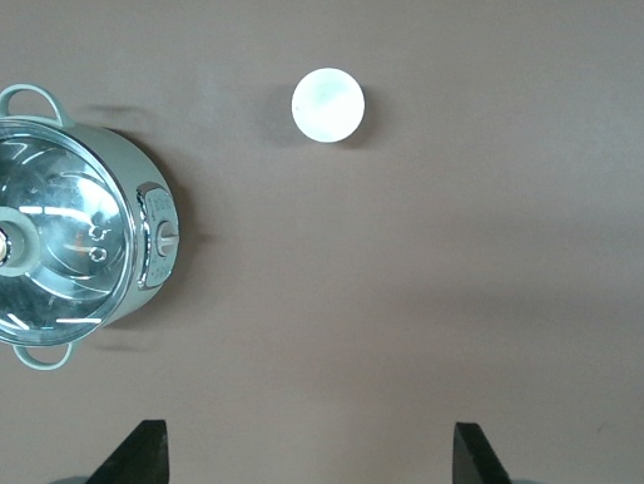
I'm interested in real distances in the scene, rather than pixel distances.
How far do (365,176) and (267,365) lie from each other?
11.34 inches

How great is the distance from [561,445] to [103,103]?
2.501 ft

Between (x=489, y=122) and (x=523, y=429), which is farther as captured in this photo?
(x=523, y=429)

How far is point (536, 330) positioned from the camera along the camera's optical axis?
626 millimetres

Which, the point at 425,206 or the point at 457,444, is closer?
the point at 457,444

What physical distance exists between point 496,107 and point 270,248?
33.4 centimetres

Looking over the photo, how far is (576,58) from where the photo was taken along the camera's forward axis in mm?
575

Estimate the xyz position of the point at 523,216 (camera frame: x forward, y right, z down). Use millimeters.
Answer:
(607, 255, -32)

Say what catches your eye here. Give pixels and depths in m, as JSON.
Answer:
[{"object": "grey-green pot", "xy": [43, 241], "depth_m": 0.513}]

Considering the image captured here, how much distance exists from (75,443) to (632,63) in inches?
35.45

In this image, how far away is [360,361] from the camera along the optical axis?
0.653m

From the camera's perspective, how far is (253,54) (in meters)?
0.606

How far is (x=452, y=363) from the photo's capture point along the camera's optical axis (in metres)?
0.642

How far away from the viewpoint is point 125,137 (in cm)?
63.4

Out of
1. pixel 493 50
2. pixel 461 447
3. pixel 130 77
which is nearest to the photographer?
pixel 461 447

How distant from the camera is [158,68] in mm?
618

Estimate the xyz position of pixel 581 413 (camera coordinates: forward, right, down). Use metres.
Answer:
(0.637, 0.356, 0.234)

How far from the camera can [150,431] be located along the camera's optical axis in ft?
0.465
